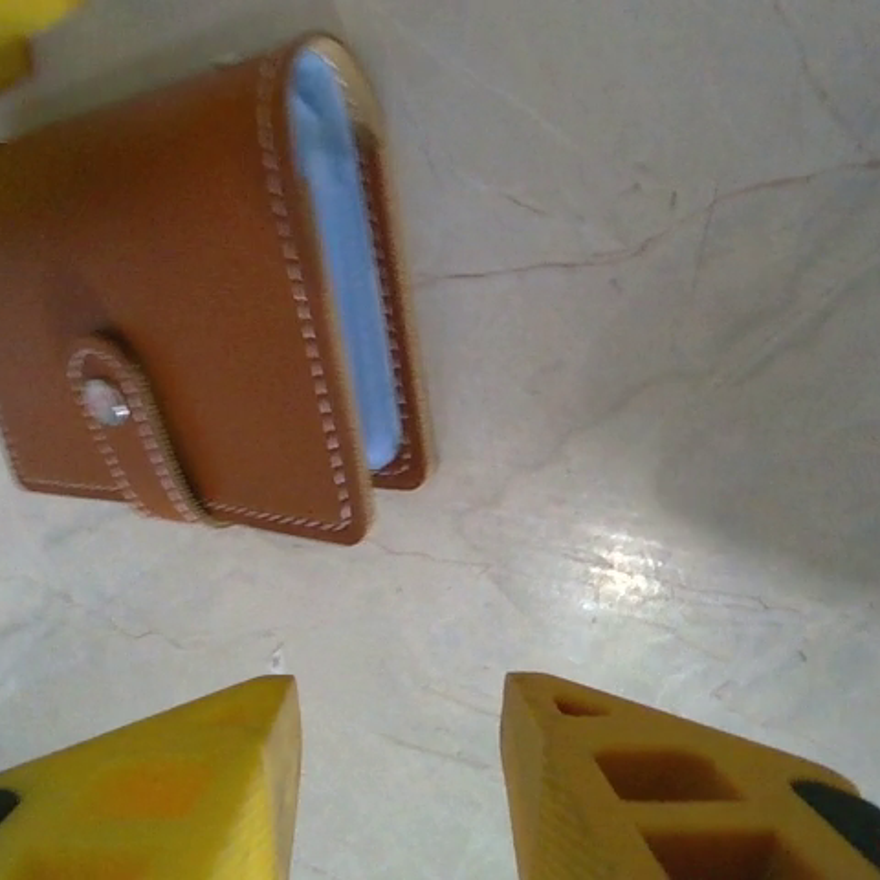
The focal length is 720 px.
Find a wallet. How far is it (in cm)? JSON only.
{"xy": [158, 314], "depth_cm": 12.3}
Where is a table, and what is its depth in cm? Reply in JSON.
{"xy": [690, 367], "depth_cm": 10.0}
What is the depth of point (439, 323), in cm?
11.9
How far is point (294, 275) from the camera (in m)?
0.105
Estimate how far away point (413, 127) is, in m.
0.109
